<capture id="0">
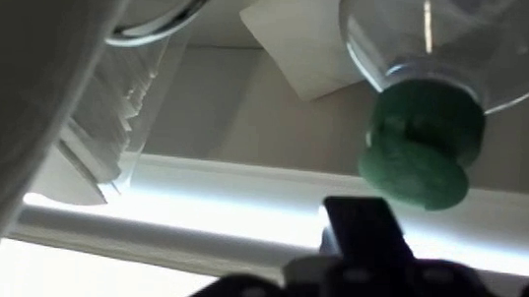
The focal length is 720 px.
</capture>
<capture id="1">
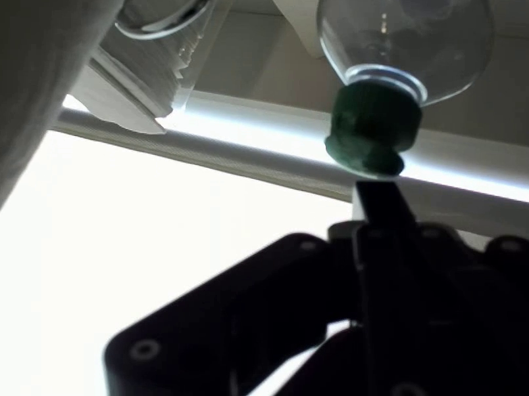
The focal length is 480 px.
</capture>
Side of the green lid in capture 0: right.
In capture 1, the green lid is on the right.
